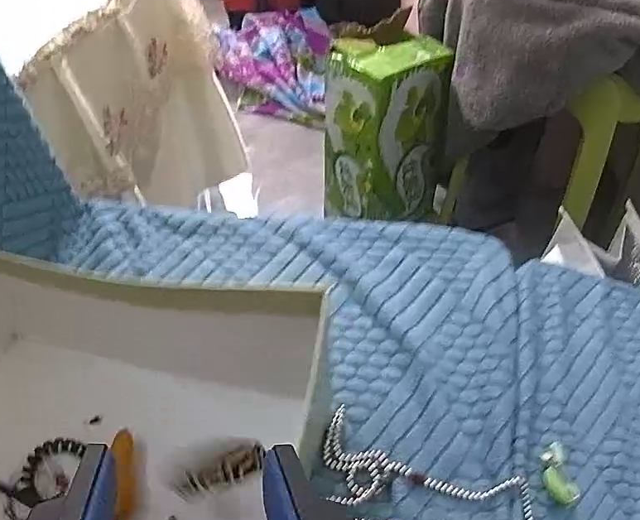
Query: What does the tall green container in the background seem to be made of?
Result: It seems to be made of cardboard.
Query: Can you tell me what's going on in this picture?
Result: A gripper reaches into a shallow white box holding a few small items, on a blue textured cover with a string of beads beside it, while a green carton, grey cloth and other household things fill the background.
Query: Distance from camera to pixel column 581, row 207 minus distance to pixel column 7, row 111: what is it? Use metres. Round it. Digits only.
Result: 0.33
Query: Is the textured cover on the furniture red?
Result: No, the textured cover is blue.
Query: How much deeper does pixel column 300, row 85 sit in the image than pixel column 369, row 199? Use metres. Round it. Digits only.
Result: 0.37
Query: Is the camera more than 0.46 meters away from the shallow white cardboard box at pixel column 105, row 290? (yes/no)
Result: no
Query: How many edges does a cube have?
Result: Twelve edges
